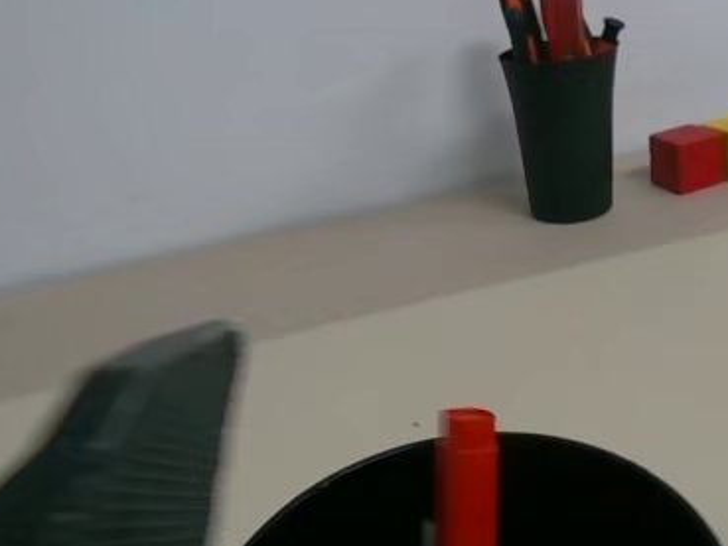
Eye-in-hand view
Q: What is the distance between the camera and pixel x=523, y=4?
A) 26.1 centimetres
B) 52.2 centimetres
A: B)
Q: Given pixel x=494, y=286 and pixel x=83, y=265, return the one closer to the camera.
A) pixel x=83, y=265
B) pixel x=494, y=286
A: B)
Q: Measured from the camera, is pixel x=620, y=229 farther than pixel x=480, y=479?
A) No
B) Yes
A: B)
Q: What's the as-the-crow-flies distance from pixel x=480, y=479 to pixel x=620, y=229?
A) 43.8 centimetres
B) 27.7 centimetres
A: A)
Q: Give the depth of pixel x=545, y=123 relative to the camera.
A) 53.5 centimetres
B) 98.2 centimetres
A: A)
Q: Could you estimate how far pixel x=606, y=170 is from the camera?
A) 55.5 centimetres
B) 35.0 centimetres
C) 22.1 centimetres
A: A)
